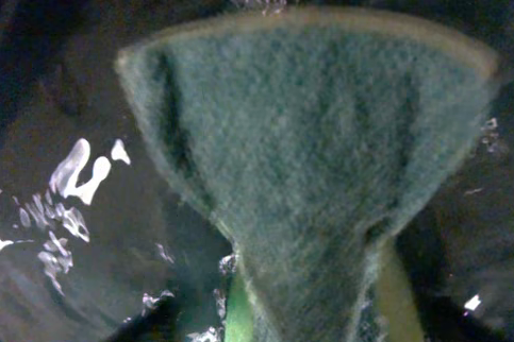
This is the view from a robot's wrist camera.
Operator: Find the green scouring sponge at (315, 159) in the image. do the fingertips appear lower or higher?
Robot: In the image, the fingertips appear lower than the green scouring sponge at (315, 159).
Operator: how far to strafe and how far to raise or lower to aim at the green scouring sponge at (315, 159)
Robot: Move 3 mm to the right and 48 mm up.
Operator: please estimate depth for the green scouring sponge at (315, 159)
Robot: The depth is 66 mm.
